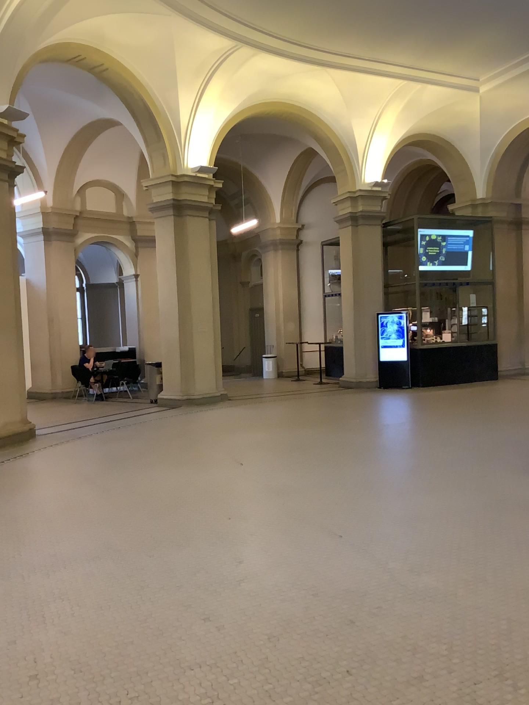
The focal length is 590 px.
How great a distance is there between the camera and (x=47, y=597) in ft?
11.6

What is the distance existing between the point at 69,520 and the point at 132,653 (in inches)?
86.3

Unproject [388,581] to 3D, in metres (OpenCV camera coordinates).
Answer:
(0.77, 1.45, 3.59)

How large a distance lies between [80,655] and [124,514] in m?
2.10

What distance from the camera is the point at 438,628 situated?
3.02 meters

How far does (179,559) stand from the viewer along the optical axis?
13.2 ft

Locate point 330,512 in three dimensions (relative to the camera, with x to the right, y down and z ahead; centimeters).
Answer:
(56, 140, 490)

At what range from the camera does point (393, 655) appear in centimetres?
280

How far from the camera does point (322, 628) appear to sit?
10.1 feet

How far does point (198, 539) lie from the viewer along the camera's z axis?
14.3ft

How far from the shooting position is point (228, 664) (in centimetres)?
281

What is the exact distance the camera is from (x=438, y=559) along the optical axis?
388 centimetres

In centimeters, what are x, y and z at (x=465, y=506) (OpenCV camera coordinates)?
(168, 135, 488)

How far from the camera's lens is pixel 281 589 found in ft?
11.6
